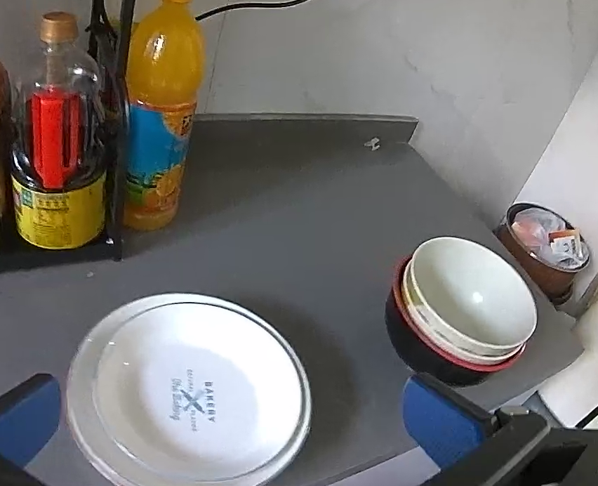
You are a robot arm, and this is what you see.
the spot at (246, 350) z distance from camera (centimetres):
46
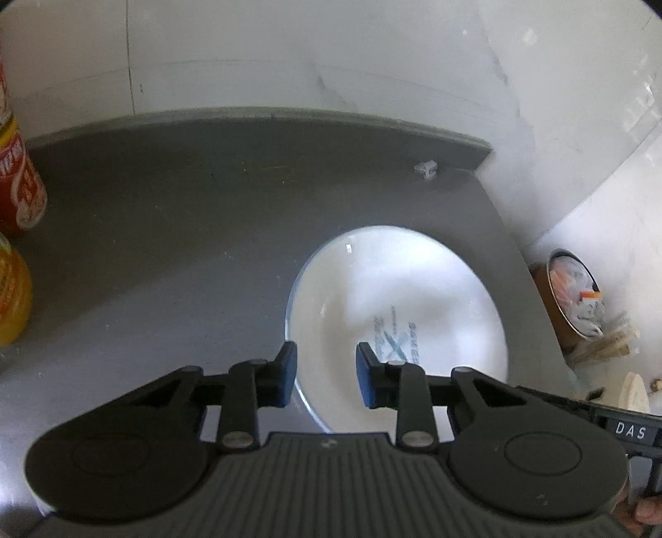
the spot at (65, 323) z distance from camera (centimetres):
15
